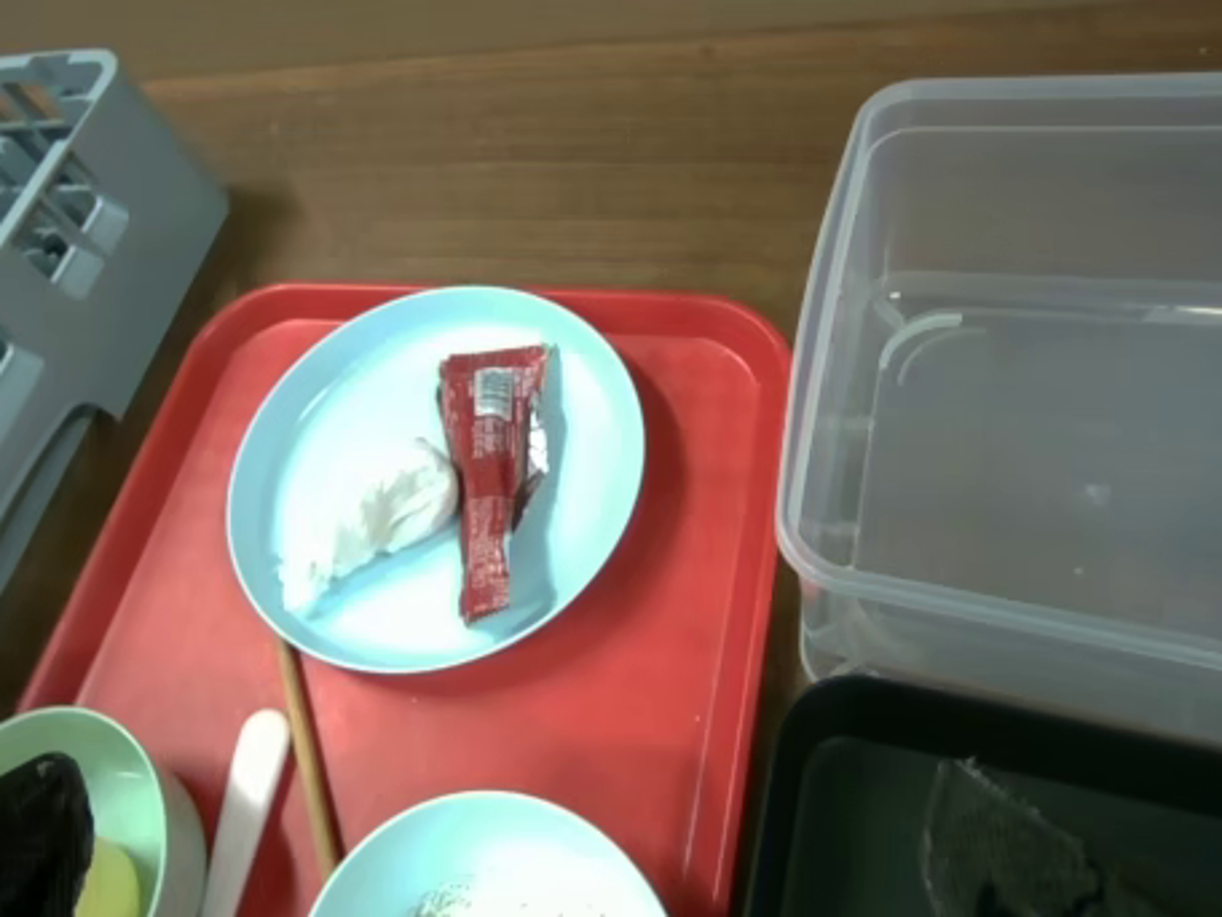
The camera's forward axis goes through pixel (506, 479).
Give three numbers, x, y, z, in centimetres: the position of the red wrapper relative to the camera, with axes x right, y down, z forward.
(-0.5, -4.5, 38.9)

